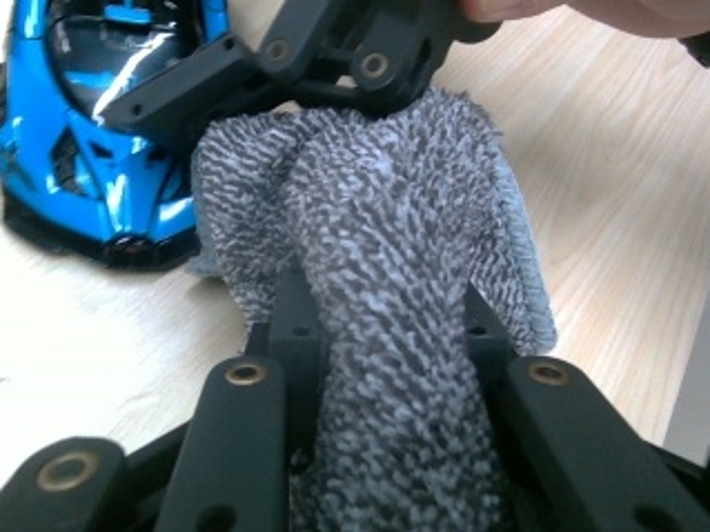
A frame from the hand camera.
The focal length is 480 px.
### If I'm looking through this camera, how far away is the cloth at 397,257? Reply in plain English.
From the viewpoint of this photo, the cloth at 397,257 is 0.075 meters away.

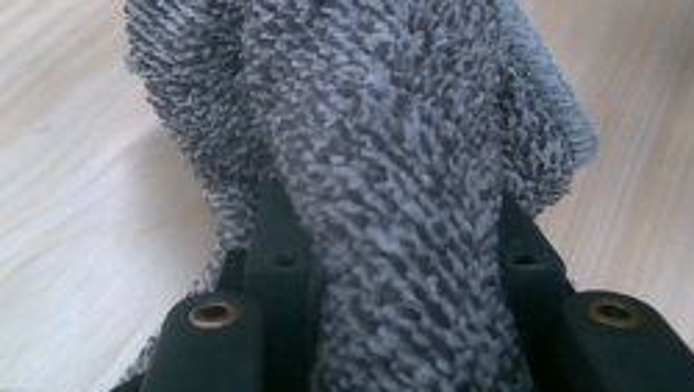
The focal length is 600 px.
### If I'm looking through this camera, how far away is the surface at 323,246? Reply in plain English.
From the viewpoint of this photo, the surface at 323,246 is 0.068 meters away.

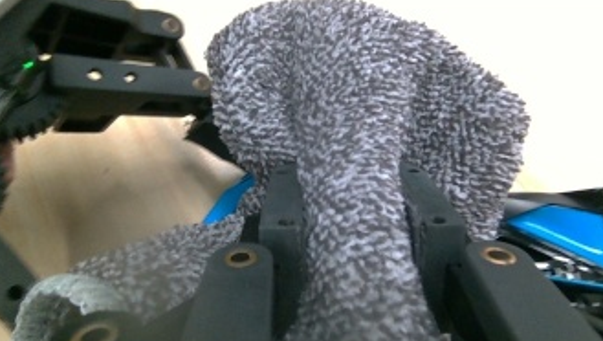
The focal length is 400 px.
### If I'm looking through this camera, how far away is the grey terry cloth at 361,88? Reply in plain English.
From the viewpoint of this photo, the grey terry cloth at 361,88 is 0.086 meters away.

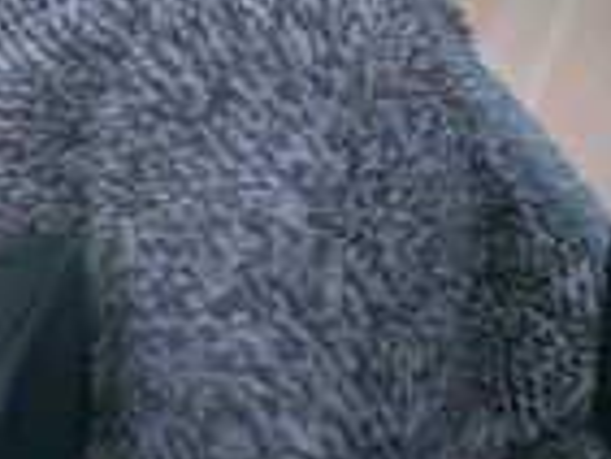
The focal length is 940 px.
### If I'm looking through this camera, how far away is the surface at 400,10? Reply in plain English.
From the viewpoint of this photo, the surface at 400,10 is 0.094 meters away.

